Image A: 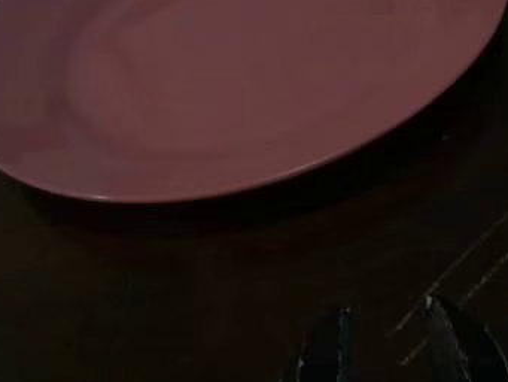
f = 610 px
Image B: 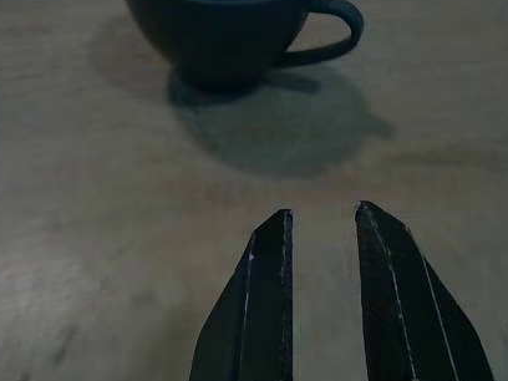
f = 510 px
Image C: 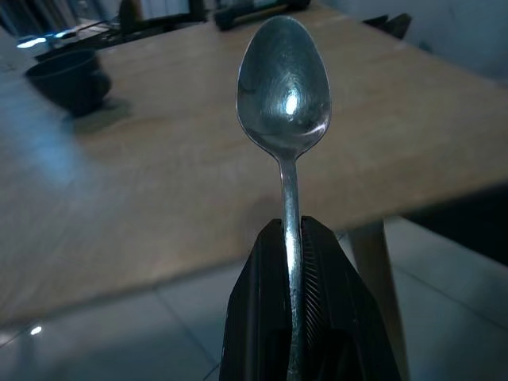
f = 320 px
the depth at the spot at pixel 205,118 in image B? 9.7 in
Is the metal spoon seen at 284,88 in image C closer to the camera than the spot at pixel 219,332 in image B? No
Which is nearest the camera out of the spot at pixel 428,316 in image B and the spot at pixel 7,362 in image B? The spot at pixel 428,316 in image B
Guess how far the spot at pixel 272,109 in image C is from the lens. 5.0 in
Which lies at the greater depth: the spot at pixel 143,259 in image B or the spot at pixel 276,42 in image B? The spot at pixel 276,42 in image B
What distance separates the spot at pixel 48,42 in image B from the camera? 11.0 in
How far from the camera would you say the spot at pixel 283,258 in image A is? 6.1 in
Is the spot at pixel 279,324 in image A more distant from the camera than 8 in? No
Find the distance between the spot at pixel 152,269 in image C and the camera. 6.9 in
